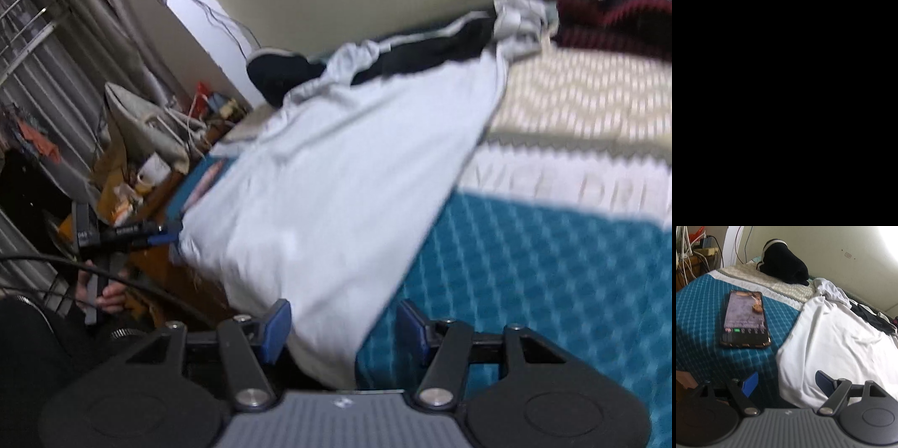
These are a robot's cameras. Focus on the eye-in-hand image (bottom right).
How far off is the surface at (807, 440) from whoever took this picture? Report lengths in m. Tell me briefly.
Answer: Around 0.038 metres.
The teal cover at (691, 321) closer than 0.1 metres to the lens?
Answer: No.
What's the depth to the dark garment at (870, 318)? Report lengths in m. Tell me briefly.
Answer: Looks like 0.447 metres.
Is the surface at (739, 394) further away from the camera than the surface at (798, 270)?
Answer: No.
